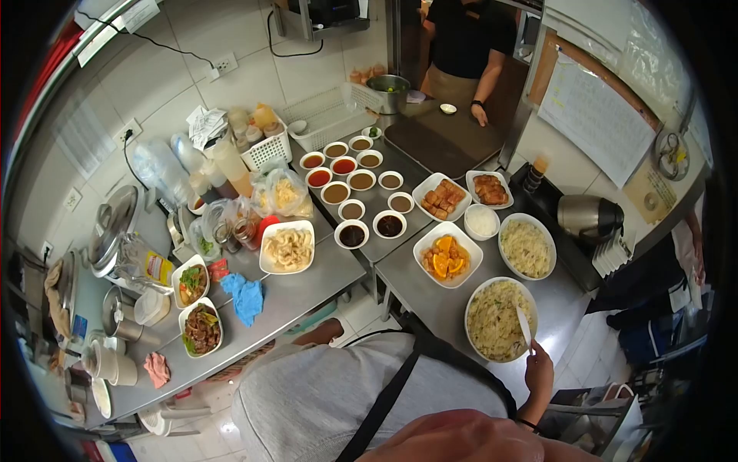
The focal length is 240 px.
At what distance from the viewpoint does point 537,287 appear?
1.764 ft

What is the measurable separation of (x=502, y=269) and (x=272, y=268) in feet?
2.15

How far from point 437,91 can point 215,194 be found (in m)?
1.05

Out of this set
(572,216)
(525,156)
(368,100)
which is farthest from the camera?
(368,100)

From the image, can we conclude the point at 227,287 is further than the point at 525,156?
No

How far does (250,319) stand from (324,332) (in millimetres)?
191

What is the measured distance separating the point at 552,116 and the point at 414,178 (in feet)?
1.56

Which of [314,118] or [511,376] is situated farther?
[314,118]

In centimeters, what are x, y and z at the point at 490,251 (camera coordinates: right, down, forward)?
(37.8, 6.6, 61.2)

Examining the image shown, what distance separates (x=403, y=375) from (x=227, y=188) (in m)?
0.72

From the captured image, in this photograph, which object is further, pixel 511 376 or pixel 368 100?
pixel 368 100

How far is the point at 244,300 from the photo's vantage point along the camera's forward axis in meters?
0.52

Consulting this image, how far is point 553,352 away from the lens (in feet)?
1.34

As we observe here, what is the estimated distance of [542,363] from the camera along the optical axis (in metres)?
0.29

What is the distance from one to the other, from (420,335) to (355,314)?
1067 mm

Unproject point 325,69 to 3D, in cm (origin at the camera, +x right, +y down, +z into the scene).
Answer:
(-14.9, -66.9, 82.0)

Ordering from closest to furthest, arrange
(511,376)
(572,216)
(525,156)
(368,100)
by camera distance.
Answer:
(511,376) → (572,216) → (525,156) → (368,100)

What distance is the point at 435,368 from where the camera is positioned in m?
0.24

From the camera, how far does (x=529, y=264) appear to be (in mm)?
494

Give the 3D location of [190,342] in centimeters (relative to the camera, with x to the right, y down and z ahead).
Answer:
(-44.2, 29.3, 44.0)

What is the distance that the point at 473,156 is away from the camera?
0.74 m

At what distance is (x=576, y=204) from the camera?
0.45 m

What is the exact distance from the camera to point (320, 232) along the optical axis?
2.148ft
